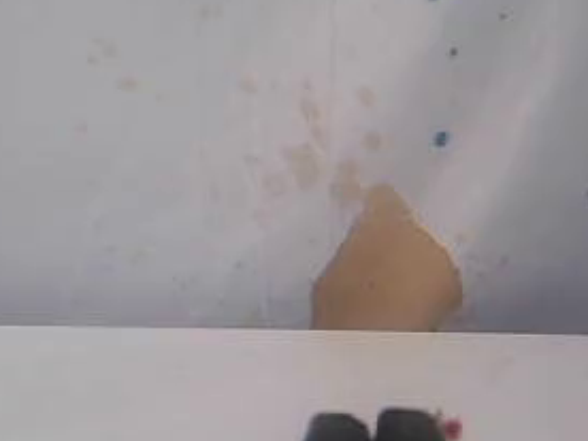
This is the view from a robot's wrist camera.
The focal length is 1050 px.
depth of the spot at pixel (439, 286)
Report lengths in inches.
32.1 inches

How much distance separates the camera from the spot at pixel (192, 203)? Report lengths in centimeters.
79.0 centimeters

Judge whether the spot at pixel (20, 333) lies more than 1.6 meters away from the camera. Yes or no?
no

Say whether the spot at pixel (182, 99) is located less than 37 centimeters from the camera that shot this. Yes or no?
no

